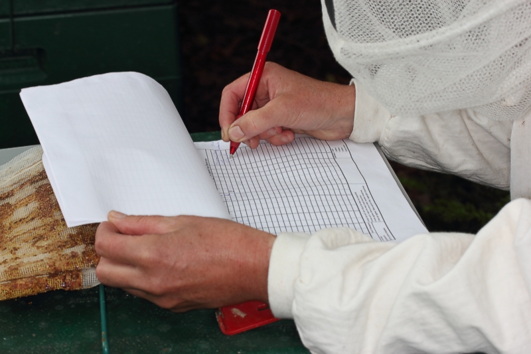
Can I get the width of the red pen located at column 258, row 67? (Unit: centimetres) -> ~1.0 centimetres.
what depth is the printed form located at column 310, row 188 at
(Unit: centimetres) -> ~78.7 centimetres.
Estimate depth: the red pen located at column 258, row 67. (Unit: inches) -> ~33.9 inches.
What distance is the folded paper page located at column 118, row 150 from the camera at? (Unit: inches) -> ~29.9 inches.
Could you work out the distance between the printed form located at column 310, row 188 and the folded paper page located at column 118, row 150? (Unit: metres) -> ~0.181 metres.
